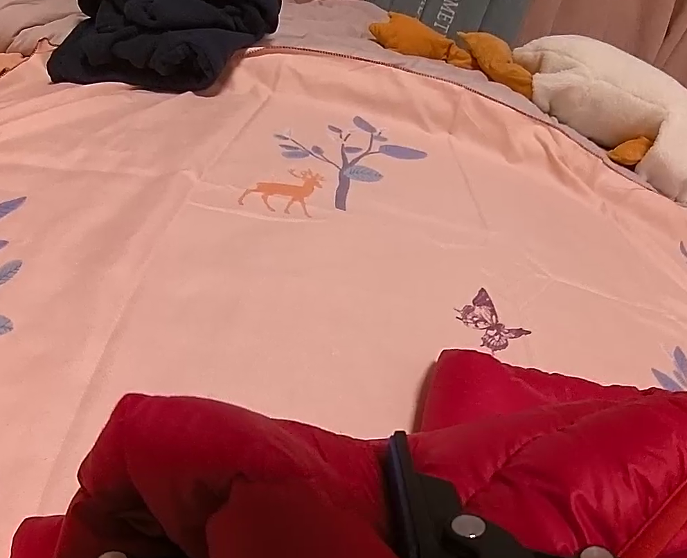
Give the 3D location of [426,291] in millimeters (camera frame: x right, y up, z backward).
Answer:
(56, -8, -285)

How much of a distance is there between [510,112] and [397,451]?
56.0 centimetres

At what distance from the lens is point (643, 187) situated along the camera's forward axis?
1.889ft

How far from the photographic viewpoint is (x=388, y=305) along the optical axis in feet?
0.86

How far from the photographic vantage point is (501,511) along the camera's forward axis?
3.63 inches

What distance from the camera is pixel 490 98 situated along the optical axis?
0.53 m

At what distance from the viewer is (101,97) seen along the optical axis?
0.42m

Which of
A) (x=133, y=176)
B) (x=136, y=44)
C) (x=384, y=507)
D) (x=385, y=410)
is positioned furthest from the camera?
(x=136, y=44)

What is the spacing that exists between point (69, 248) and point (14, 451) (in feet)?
0.46

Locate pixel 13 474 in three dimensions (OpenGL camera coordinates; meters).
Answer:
(-0.139, -0.074, -0.124)

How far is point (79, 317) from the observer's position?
19.6 centimetres

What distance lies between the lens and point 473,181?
17.99 inches

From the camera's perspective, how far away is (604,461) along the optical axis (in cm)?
10.3

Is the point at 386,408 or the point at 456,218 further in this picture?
the point at 456,218

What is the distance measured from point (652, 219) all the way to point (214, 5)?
0.72 metres

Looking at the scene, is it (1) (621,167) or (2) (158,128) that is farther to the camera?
(1) (621,167)

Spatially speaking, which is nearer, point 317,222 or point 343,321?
point 343,321

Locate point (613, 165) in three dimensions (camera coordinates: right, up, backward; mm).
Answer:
(444, 207, -597)

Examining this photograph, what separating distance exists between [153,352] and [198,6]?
473 millimetres

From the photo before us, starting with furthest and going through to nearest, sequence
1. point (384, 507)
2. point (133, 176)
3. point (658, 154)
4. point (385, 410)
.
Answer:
point (658, 154), point (133, 176), point (385, 410), point (384, 507)

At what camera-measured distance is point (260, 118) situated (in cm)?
45.1

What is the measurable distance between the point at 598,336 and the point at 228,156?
0.35m

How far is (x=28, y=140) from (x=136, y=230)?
0.22 m
